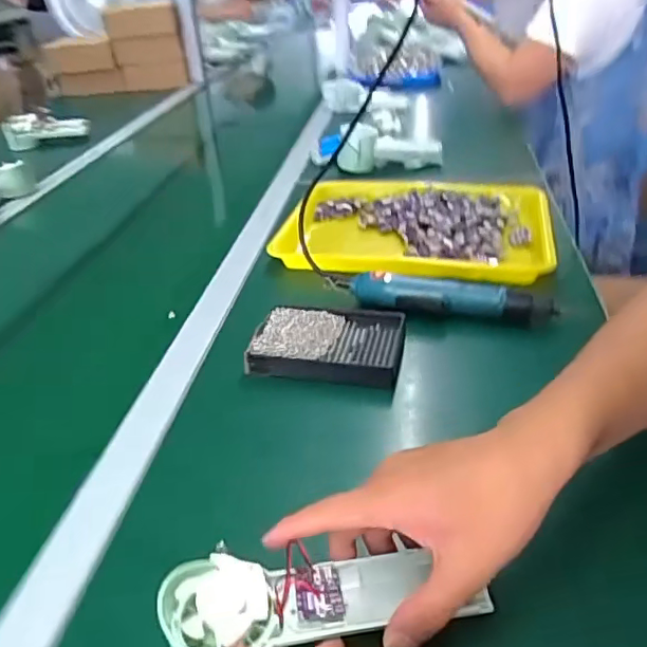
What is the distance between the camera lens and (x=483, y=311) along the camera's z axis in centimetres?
59.4

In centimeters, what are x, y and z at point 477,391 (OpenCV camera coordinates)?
(14.5, 6.4, 55.7)

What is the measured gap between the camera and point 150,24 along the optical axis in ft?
5.230

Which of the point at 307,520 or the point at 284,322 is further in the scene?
the point at 284,322

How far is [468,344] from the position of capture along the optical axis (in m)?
0.582

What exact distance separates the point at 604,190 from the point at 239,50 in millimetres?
1448

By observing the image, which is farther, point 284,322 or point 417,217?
point 417,217

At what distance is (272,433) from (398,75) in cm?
132.6

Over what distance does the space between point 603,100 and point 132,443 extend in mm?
1105

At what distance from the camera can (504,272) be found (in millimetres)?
652

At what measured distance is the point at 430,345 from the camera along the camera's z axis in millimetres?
591

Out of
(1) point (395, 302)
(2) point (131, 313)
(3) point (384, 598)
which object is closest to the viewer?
(3) point (384, 598)

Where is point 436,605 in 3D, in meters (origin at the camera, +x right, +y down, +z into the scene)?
(0.056, 0.141, 0.297)

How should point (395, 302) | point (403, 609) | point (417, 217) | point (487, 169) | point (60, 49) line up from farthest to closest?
point (60, 49) > point (487, 169) > point (417, 217) > point (395, 302) > point (403, 609)

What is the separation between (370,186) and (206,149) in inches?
22.50

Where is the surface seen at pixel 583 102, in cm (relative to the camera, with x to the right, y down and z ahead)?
(50.3, -43.0, 114.7)

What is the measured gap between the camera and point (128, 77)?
171.2 cm

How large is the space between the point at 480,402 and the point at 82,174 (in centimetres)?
88.7

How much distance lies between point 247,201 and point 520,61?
26.57 inches

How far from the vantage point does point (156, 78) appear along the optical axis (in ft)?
5.710

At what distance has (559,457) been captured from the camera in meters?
0.317

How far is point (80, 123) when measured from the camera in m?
1.320
